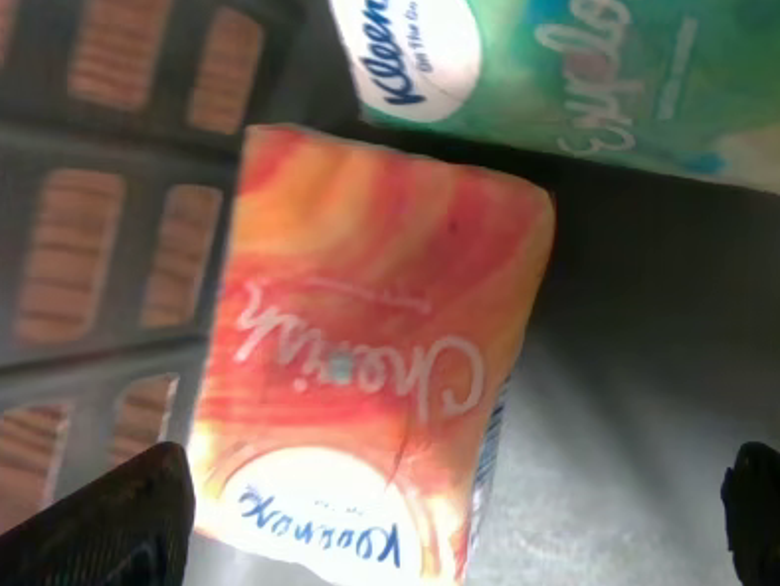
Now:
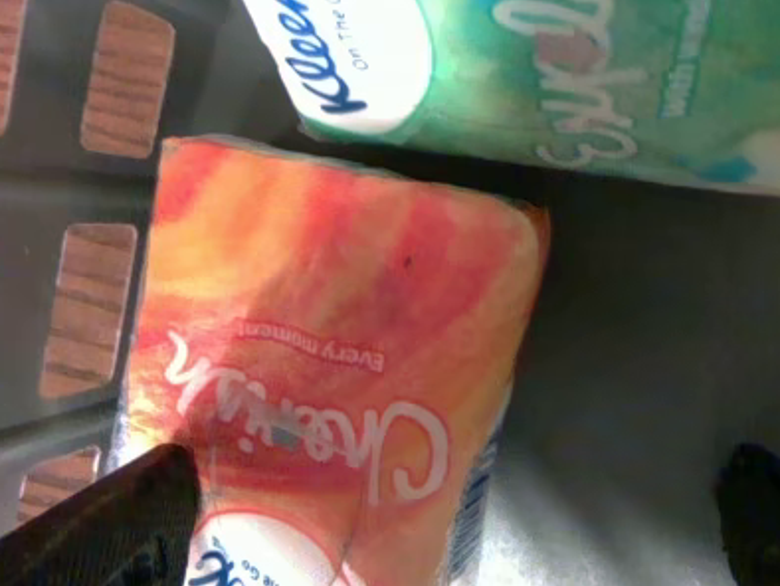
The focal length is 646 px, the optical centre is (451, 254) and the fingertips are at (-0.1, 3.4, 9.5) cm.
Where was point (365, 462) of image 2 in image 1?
[412, 388]
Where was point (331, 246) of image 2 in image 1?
[390, 214]
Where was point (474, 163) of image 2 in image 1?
[504, 150]
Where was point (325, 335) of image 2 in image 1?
[383, 286]
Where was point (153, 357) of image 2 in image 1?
[229, 305]
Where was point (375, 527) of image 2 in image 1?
[424, 439]
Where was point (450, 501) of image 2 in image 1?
[484, 415]
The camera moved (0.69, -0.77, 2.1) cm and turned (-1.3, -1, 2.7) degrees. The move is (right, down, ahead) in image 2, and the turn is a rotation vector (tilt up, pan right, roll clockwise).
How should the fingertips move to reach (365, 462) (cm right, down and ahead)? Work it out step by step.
Match in image 1: (412, 388)
Lens distortion: small
Without the rotation = (412, 388) rotated by (1.3, 1, -2.7) degrees = (429, 374)
Parallax in y = 374 - 462 = -88 px
Pixels from centre = 374 - 254 = 120 px
Depth = (focal length · move down - pixels from centre · move ahead) / parallax = (646 · (-0.77) - 120 · 2.1) / (-88) = (-497.42 - 252) / (-88) = -749.42 / (-88) = 8.5 cm
Right of the camera = (x - centre x) · depth / focal length = (365 - 451) · 8.5 / 646 = -1.1 cm
Down from the camera = (y - centre y) · depth / focal length = (462 - 254) · 8.5 / 646 = 2.7 cm
From the fingertips = (right, down, depth) - fingertips = (-1.1, 2.7, 8.5) - (-0.1, 3.4, 9.5) = (-1.0, -0.7, -1.0) cm
Between the fingers? yes
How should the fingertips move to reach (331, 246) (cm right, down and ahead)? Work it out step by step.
Match in image 1: (390, 214)
Lens distortion: small
Without the rotation = (390, 214) rotated by (1.3, 1, -2.7) degrees = (399, 202)
Parallax in x = 399 - 331 = 68 px
Pixels from centre = 399 - 451 = -52 px
Depth = (focal length · move right - pixels from centre · move ahead) / parallax = (646 · 0.69 - (-52) · 2.1) / 68 = (445.74 - (-109.2)) / 68 = 554.94 / 68 = 8.2 cm
Right of the camera = (x - centre x) · depth / focal length = (331 - 451) · 8.2 / 646 = -1.5 cm
Down from the camera = (y - centre y) · depth / focal length = (246 - 254) · 8.2 / 646 = -0.1 cm
From the fingertips = (right, down, depth) - fingertips = (-1.5, -0.1, 8.2) - (-0.1, 3.4, 9.5) = (-1.4, -3.5, -1.3) cm
Between the fingers? no
